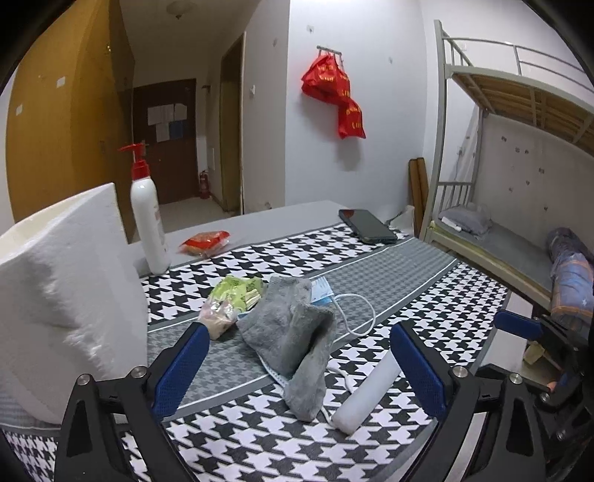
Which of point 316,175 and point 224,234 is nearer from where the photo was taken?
point 224,234

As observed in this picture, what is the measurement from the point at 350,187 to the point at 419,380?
1.73 m

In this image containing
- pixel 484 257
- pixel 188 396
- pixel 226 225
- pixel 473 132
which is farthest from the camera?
pixel 473 132

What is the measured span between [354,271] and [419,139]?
88.97 inches

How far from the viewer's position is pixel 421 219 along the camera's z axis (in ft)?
6.80

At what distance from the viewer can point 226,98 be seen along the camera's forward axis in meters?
2.08

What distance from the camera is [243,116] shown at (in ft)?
5.48

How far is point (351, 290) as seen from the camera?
0.29 m

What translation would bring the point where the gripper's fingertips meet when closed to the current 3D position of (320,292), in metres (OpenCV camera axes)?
(0.021, -0.002, 0.082)

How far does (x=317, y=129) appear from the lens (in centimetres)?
129.0

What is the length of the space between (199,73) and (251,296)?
4.01 meters

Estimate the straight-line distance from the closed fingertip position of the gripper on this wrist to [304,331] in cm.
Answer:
3.1

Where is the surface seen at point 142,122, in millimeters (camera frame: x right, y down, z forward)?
(-2387, -2072, 2418)

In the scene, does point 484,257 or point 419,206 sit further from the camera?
point 419,206

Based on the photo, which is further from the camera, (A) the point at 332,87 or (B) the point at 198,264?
(A) the point at 332,87

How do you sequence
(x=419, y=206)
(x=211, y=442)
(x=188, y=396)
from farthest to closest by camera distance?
(x=419, y=206), (x=188, y=396), (x=211, y=442)

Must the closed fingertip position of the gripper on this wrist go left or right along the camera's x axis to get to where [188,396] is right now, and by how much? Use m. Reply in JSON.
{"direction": "left", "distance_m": 0.095}

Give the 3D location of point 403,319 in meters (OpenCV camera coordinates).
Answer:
(0.123, 0.072, 0.243)

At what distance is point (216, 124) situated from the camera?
2.45 metres

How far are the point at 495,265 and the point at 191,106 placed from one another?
410.7cm

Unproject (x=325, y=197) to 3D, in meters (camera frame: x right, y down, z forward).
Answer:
(0.189, -0.432, 1.575)

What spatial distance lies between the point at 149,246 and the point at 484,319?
485 millimetres

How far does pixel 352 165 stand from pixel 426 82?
1466 millimetres

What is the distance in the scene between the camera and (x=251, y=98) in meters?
1.47

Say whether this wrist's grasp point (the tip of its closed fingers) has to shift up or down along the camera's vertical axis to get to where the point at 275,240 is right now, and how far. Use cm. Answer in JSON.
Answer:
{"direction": "up", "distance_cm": 6.8}

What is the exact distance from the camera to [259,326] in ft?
0.61

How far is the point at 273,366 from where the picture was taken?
0.594ft
